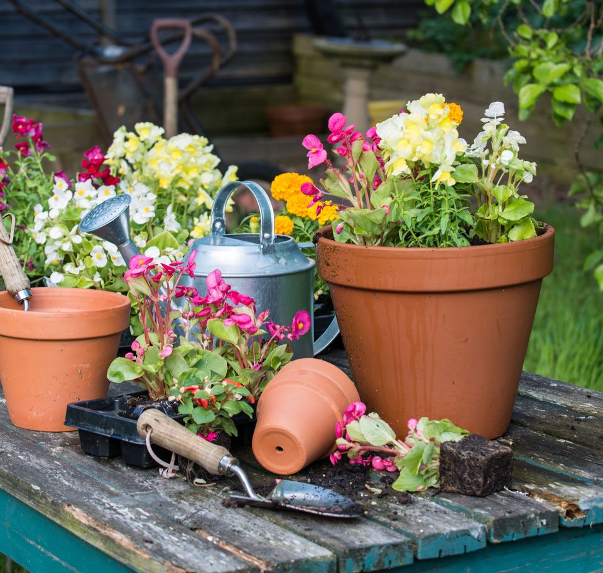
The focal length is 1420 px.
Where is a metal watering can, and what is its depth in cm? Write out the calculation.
Location: (235, 260)
Endpoints: (105, 201), (335, 320)
Size in pixels = sqrt((335 - 105)^2 + (320 - 201)^2) = 259 px
Physical size ≈ 34.0 cm
Distance from the camera = focal length * physical size / size in pixels = 1420 * 34.0 / 259 = 186.4 cm
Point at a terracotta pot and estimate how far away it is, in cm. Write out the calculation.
Location: (437, 326)
Endpoints: (333, 305), (526, 343)
Size in pixels = sqrt((526 - 333)^2 + (343 - 305)^2) = 197 px
Physical size ≈ 23.5 cm
Distance from the camera = focal length * physical size / size in pixels = 1420 * 23.5 / 197 = 169.4 cm
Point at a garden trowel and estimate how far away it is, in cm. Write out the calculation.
Location: (231, 467)
Endpoints: (139, 423), (357, 516)
Size in pixels = sqrt((357 - 139)^2 + (516 - 423)^2) = 237 px
Physical size ≈ 26.3 cm
Distance from the camera = focal length * physical size / size in pixels = 1420 * 26.3 / 237 = 157.6 cm
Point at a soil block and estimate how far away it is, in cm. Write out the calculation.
Location: (475, 466)
Endpoints: (440, 467), (512, 465)
Size in pixels = sqrt((512 - 440)^2 + (467 - 465)^2) = 72 px
Physical size ≈ 8.2 cm
Distance from the camera = focal length * physical size / size in pixels = 1420 * 8.2 / 72 = 161.7 cm
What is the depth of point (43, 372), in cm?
177.8
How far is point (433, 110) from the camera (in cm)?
168.6
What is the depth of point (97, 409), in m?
1.724
